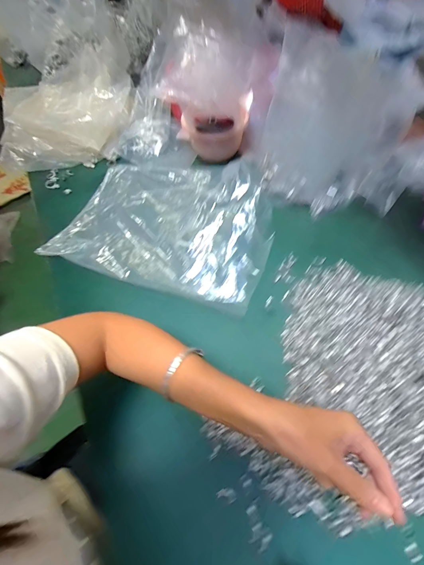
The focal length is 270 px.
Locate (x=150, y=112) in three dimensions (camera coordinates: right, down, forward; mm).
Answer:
(-155, -425, 685)

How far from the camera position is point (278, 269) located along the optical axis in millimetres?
490

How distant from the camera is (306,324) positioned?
420 mm

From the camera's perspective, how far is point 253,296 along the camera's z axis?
46.2cm

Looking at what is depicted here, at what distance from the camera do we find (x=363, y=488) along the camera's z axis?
0.216 metres

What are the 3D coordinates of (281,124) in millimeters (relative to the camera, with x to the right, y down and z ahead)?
(142, -324, 563)

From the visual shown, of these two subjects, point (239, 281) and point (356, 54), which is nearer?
point (239, 281)

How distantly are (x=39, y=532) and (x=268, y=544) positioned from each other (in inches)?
9.59

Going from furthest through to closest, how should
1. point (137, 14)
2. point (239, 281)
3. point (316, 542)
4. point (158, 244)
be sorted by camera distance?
point (137, 14) → point (158, 244) → point (239, 281) → point (316, 542)

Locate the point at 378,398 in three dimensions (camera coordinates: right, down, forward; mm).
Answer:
(211, 147, 347)

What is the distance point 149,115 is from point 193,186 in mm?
310

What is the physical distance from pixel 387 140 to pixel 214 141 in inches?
14.12

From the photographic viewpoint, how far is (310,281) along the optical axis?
0.469 meters

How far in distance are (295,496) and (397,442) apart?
139 mm

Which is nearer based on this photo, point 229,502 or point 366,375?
point 229,502

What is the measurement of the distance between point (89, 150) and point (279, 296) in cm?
58.2

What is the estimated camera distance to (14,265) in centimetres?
129.9

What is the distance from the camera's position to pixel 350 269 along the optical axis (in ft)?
1.537

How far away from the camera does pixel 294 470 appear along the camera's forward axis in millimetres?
329

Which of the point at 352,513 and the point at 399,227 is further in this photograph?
the point at 399,227

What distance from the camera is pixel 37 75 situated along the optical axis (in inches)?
35.49

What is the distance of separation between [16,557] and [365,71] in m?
0.872

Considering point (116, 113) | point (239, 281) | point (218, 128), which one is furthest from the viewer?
point (116, 113)
